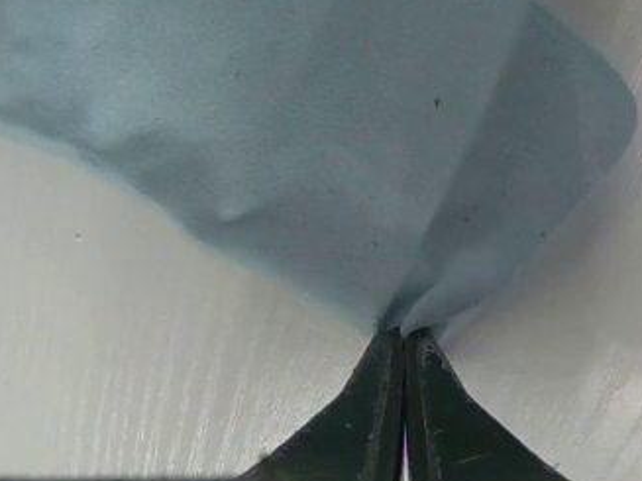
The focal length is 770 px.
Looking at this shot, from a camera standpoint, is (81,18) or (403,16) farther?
(81,18)

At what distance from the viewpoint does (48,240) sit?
7.06 inches

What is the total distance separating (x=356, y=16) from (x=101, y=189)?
0.07 m

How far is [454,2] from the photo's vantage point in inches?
5.16

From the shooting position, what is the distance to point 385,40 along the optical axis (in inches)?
5.39

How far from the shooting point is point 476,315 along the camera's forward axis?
150 millimetres

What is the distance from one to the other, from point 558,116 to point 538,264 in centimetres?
2.8

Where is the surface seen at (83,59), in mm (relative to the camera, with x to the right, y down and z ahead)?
(-46, -35, 159)

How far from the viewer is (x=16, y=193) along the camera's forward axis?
0.582ft

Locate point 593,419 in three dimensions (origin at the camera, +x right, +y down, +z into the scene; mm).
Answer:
(54, 35, 149)

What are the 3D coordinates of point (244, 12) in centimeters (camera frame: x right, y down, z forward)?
(-1.4, -4.1, 14.4)

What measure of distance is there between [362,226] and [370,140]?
1.7cm

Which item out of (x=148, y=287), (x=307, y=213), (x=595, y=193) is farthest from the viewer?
(x=148, y=287)

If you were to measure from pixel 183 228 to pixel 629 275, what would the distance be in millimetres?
89

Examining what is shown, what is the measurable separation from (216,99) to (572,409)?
0.09 m

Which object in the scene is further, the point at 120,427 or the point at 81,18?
the point at 120,427

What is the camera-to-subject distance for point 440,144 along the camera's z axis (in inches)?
5.51

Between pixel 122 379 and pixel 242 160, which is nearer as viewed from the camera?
pixel 242 160

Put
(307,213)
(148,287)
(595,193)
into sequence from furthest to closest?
(148,287)
(307,213)
(595,193)

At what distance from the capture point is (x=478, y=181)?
0.14m

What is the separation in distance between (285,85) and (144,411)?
8.8 centimetres

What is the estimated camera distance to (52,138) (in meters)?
0.17

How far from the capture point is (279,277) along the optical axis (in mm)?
161
